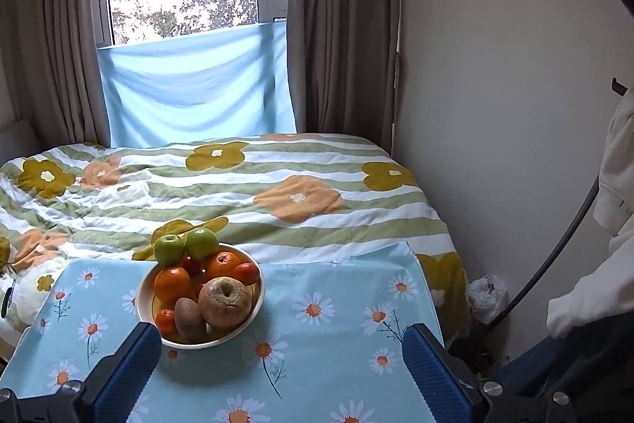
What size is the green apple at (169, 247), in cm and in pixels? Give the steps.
Physical size ≈ 5.0 cm
Endpoints: (169, 234), (169, 266)
Size in the image = 266 − 234 = 32 px
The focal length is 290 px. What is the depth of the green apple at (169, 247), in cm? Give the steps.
Depth = focal length × physical size / size in the image = 290 × 5.0 / 32 = 45.3 cm
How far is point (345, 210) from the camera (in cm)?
89.1
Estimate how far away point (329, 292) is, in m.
0.44
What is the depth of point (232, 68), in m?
1.35
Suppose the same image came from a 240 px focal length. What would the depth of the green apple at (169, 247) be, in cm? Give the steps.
Depth = focal length × physical size / size in the image = 240 × 5.0 / 32 = 37.5 cm
